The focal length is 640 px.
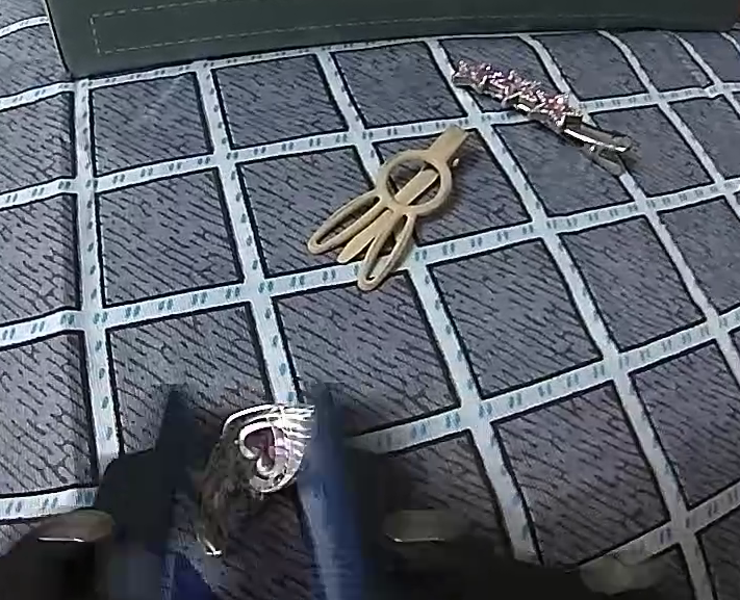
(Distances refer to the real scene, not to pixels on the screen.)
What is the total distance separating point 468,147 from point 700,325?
0.086 metres

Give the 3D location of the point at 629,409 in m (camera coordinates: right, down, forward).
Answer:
(0.064, 0.027, 0.147)

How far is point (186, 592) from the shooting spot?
0.371 ft

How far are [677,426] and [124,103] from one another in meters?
0.180

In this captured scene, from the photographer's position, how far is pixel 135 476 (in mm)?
92

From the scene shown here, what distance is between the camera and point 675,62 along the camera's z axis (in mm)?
228

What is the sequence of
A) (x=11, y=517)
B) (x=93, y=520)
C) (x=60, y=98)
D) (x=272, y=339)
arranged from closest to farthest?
(x=93, y=520) < (x=11, y=517) < (x=272, y=339) < (x=60, y=98)

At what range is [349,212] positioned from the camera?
164mm

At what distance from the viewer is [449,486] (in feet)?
0.434

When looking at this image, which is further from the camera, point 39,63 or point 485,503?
point 39,63

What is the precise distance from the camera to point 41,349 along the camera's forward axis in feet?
0.441

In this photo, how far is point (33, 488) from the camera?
0.118 meters

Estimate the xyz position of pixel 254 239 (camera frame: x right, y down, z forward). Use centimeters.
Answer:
(-2.9, -1.5, 15.9)

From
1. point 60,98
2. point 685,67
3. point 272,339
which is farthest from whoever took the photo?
point 685,67

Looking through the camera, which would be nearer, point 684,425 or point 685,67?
point 684,425

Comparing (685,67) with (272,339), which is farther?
(685,67)

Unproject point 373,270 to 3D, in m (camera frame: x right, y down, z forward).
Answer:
(0.001, -0.007, 0.159)

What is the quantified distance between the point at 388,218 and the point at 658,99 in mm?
126

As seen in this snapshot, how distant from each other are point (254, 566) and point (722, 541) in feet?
0.357

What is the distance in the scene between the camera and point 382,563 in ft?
0.262

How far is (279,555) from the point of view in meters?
0.120

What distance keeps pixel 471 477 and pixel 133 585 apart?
0.080 m
